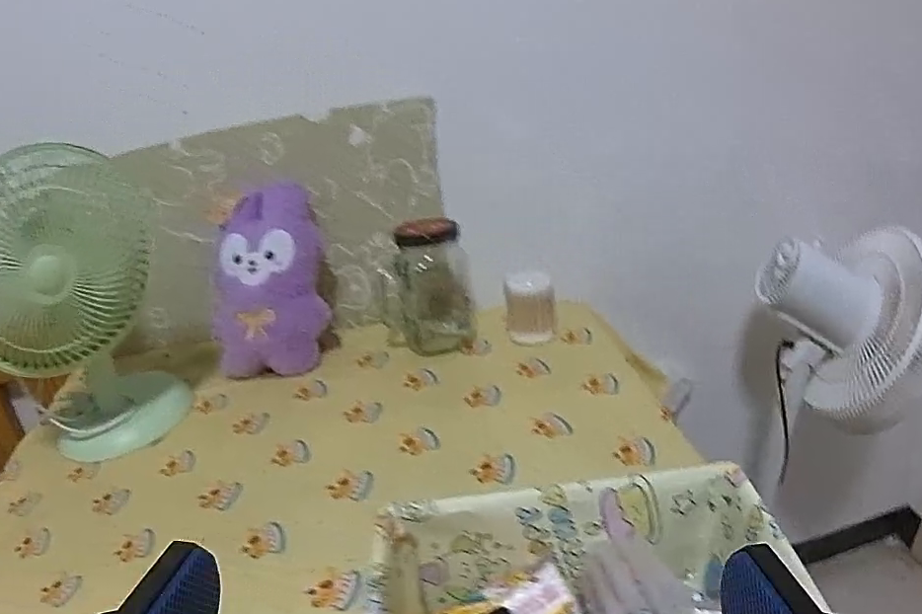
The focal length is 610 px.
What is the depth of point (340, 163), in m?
0.697
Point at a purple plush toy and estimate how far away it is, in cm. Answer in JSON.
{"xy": [272, 313], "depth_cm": 65.1}
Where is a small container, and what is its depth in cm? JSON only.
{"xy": [431, 317], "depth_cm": 67.7}
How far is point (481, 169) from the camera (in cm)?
72.3
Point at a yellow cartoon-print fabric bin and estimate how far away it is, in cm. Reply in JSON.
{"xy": [436, 553], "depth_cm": 31.3}
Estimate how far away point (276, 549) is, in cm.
42.7
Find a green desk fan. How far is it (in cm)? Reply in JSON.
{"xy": [41, 250], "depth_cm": 41.8}
